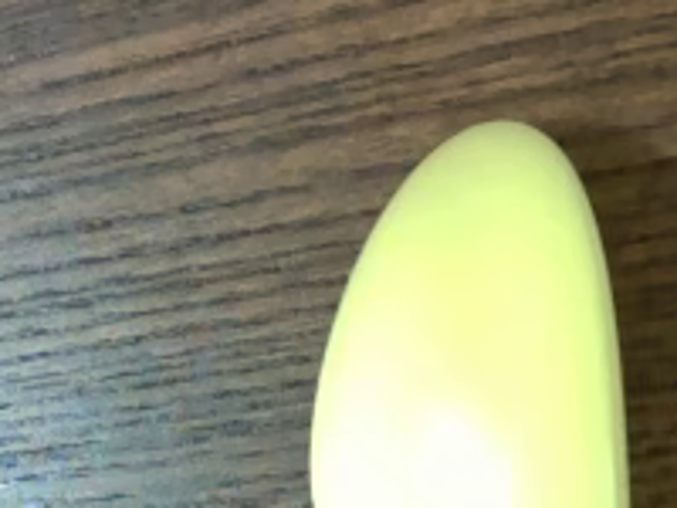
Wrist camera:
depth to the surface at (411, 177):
9.7 cm
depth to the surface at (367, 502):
8.8 cm
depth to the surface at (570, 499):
8.2 cm
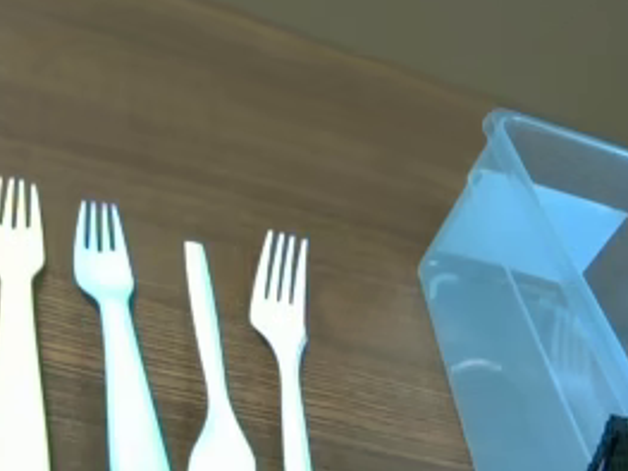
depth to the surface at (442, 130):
58.5 cm
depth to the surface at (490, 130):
38.9 cm
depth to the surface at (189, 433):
29.6 cm
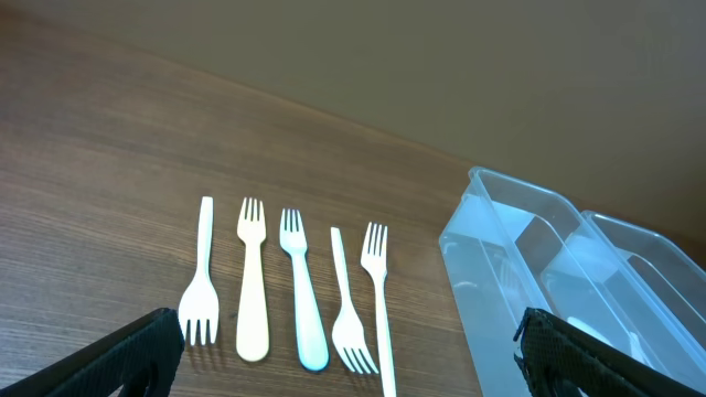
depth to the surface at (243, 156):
42.2 cm
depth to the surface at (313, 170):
45.0 cm
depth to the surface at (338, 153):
50.4 cm
